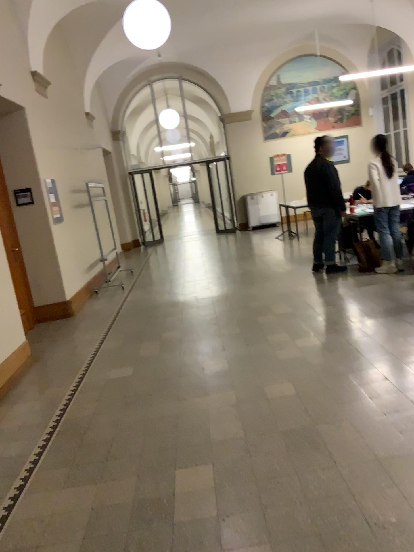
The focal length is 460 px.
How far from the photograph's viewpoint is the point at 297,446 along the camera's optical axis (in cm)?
244

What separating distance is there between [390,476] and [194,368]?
73.3 inches

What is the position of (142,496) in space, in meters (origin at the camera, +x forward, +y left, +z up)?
(2.23, 0.31, -1.10)

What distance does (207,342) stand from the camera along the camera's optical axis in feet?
14.0

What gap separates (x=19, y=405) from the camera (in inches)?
137

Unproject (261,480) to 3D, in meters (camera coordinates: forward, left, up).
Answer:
(2.21, -0.26, -1.01)

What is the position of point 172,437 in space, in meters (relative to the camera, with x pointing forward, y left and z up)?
(2.72, 0.20, -0.99)

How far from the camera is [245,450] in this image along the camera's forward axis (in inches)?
97.6

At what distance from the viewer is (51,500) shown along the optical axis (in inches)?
91.0

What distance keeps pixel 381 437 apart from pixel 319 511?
64 cm

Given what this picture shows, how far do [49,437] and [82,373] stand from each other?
1040mm

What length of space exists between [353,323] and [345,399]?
1.46 meters

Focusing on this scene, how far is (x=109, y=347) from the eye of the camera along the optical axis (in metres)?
4.52

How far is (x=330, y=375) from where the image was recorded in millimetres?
3219

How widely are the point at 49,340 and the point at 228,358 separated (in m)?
2.17

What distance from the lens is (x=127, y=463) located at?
253 centimetres

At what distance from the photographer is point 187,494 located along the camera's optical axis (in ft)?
7.20
